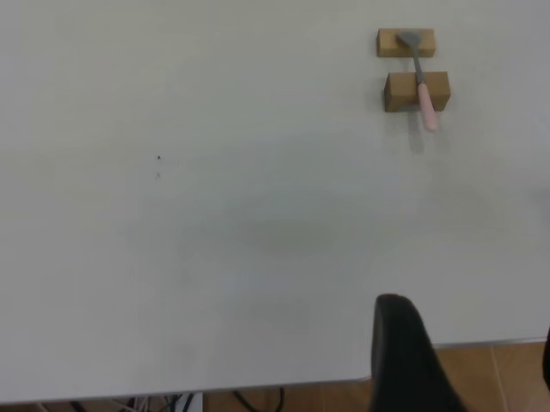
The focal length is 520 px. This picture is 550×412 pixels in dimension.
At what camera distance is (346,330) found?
46.9 cm

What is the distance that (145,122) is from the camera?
1.857 ft

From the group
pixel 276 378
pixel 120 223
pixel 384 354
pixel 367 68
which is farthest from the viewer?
pixel 367 68

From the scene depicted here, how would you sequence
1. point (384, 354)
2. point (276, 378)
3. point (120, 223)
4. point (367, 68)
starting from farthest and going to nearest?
1. point (367, 68)
2. point (120, 223)
3. point (276, 378)
4. point (384, 354)

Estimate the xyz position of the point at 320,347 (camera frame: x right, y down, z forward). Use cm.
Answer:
(3.5, 11.9, 46.3)

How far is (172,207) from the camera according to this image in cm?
52.3

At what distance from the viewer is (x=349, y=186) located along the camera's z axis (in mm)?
530

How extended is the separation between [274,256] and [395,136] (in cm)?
18.5

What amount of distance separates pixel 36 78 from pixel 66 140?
95mm

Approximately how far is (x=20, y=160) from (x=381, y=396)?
1.805 ft

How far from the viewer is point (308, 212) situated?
0.518m

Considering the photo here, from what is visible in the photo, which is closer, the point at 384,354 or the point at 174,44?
the point at 384,354

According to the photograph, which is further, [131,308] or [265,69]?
[265,69]

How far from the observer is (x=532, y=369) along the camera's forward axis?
0.378 ft

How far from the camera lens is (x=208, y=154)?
1.800ft

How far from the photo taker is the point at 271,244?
50.4 cm

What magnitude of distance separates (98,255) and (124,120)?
0.154 metres

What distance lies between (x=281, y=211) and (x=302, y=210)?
2.1cm

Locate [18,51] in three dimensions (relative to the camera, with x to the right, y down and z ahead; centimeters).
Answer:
(-30.1, -18.5, 61.0)

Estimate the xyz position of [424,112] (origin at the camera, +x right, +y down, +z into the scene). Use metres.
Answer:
(0.141, -0.099, 0.520)

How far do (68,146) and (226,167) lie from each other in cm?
16.8

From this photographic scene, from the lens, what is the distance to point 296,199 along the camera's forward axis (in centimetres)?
52.5

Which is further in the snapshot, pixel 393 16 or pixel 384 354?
pixel 393 16
